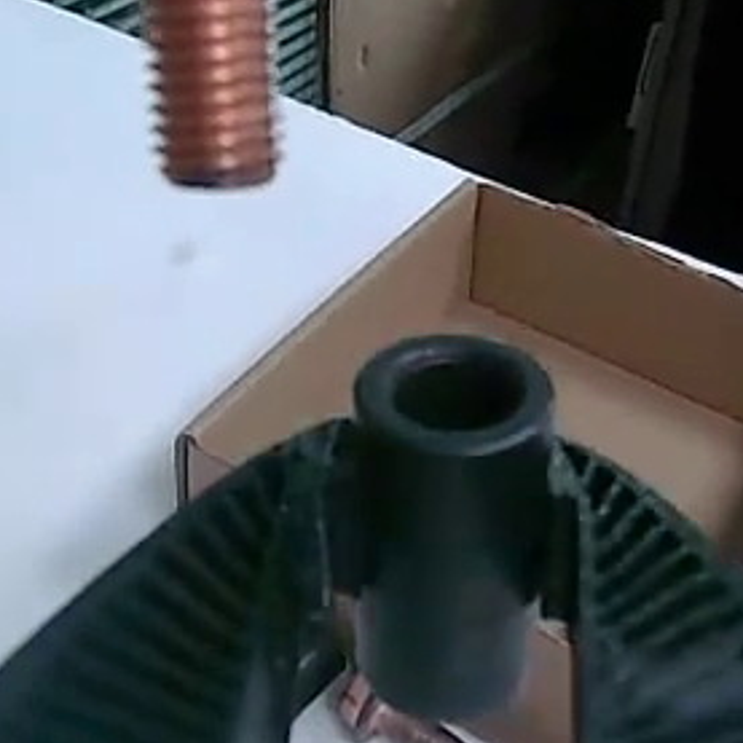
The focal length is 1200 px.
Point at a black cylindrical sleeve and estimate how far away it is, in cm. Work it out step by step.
Pixel: (457, 553)
Edges: (448, 723), (457, 337)
Apparent span = √((457 - 448)² + (723 - 337)²) = 386 px
Actual span ≈ 4.4 cm
Depth = focal length · actual span / apparent span = 1200 · 4.4 / 386 = 13.7 cm
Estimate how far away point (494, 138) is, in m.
1.661
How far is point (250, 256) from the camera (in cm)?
45.1
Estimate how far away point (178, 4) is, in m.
0.089
